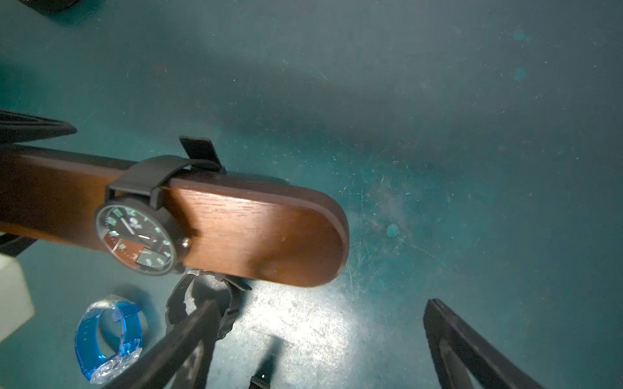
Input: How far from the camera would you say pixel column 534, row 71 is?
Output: about 9.9 in
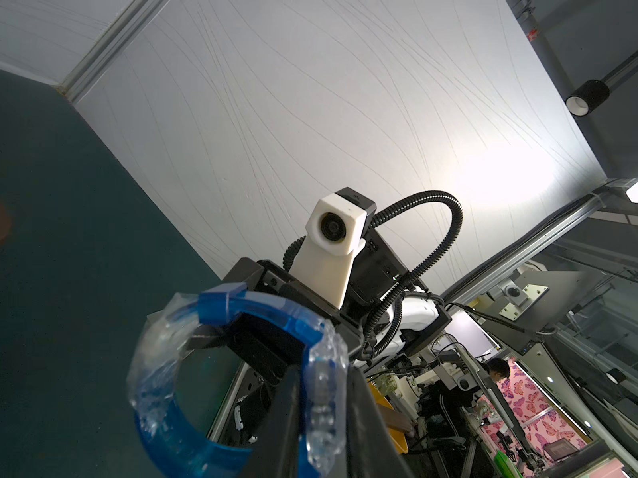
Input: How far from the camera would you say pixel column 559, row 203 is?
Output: about 24.4 in
